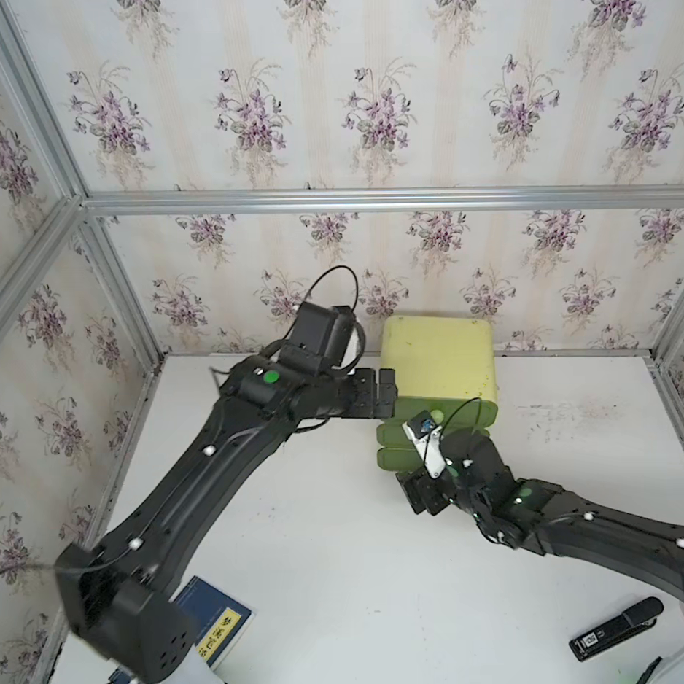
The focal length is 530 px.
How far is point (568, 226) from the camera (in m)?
1.05
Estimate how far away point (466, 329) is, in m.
0.96
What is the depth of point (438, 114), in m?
0.89
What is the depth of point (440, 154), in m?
0.94
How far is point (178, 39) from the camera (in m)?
0.79
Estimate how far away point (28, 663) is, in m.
0.84
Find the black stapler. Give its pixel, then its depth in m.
(636, 619), 0.806 m
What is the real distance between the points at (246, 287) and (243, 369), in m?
0.64
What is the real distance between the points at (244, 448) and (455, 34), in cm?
71.4
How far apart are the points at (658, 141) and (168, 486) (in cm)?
95.4
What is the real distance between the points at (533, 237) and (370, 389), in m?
0.58
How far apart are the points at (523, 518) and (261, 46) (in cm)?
78.3
